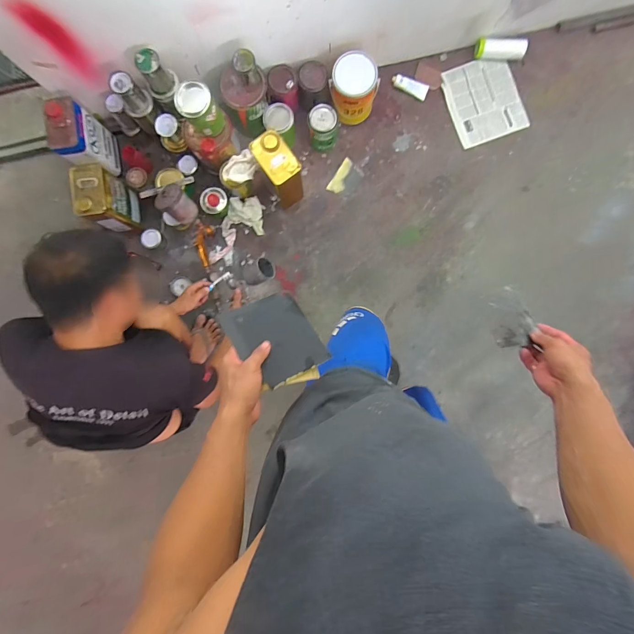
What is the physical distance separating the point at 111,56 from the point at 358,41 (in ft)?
2.687

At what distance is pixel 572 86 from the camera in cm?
128.5

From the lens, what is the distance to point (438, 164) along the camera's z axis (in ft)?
4.284

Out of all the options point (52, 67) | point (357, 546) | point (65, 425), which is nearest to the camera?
point (357, 546)

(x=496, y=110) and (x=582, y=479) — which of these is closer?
(x=582, y=479)

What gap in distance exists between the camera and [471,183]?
4.274 ft

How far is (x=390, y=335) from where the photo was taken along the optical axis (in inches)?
51.66

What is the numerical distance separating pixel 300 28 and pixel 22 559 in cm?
225.7

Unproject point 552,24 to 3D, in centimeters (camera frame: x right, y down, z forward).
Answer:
(89.3, -111.2, 126.9)

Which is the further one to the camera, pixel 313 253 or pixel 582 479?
pixel 313 253

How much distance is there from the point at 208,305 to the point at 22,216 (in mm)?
843

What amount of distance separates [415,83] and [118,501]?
202.1 cm

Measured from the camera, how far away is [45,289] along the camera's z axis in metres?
0.658

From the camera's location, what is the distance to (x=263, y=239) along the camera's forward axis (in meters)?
1.319

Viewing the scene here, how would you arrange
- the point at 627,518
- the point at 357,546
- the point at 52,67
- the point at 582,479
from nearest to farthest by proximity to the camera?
the point at 357,546
the point at 627,518
the point at 582,479
the point at 52,67

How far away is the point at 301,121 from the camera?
4.207ft

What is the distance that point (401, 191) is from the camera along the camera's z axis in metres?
1.307

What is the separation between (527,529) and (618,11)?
75.41 inches

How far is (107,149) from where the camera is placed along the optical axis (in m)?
1.248

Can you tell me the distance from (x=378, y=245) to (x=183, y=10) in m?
0.955

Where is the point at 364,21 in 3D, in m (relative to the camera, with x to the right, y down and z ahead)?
(0.160, -0.997, 1.129)

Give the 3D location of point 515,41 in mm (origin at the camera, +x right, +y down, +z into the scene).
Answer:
(731, -1013, 1229)

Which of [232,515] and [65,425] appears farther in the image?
[65,425]
